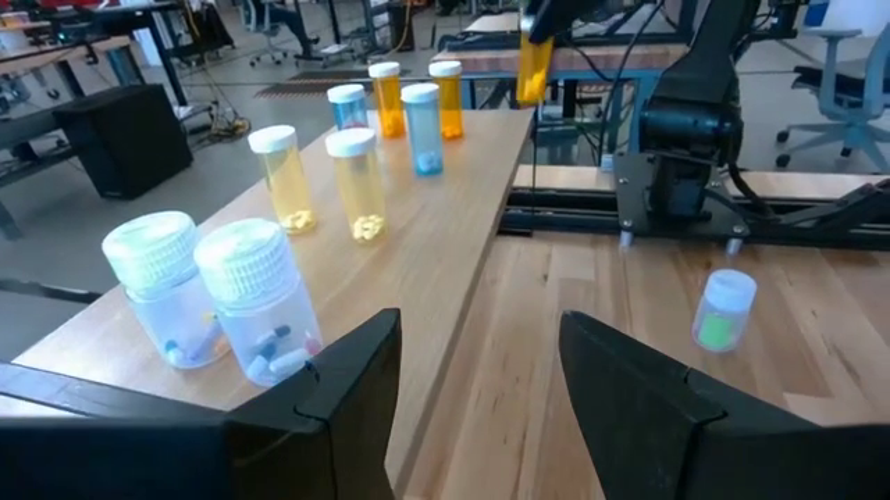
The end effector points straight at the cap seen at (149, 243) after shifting 0.12 m left and 0.00 m up.
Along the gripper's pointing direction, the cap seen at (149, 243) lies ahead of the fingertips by 0.06 m.
